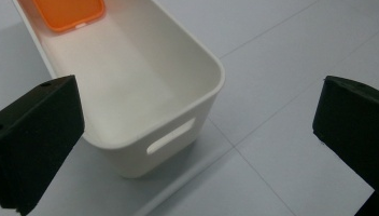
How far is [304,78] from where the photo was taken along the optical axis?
0.280 meters

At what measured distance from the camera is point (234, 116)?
24.7 centimetres

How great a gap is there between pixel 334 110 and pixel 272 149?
158 mm

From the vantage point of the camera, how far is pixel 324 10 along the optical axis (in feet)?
1.147

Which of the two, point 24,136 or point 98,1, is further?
point 98,1

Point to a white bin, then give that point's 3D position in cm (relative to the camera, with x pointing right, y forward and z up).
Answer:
(132, 90), at (-6.1, 25.0, 1.9)

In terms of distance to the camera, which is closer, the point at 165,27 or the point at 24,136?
the point at 24,136

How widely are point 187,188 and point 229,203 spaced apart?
0.122ft

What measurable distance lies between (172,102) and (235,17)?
16.6 cm

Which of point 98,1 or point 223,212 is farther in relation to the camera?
point 98,1

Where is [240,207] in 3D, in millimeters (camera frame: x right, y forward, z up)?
(44, 202, -85)

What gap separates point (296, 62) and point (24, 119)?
0.978 ft

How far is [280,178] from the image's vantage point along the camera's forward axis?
0.218 metres

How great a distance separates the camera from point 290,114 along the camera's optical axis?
25.3cm

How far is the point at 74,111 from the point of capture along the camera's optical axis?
0.274ft

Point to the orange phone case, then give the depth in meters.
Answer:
(65, 1), 0.273 meters

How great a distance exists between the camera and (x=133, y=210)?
194mm

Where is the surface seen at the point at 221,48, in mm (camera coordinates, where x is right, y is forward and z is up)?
(40, 294, 75)

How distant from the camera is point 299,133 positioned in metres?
0.243
